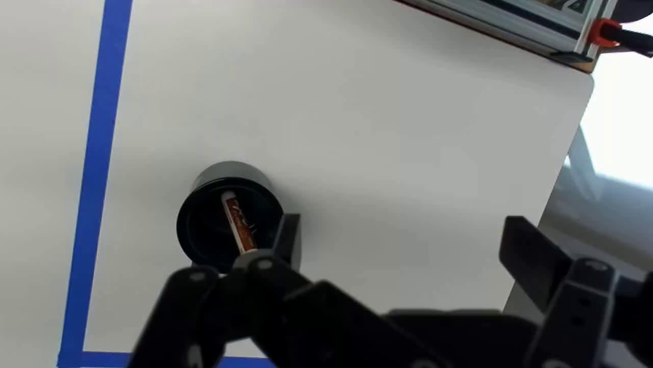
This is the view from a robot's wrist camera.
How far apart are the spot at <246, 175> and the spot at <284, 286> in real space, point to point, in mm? 298 millimeters
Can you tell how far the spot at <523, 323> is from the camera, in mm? 94 millimeters
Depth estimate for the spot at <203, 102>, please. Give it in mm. 412 millimeters
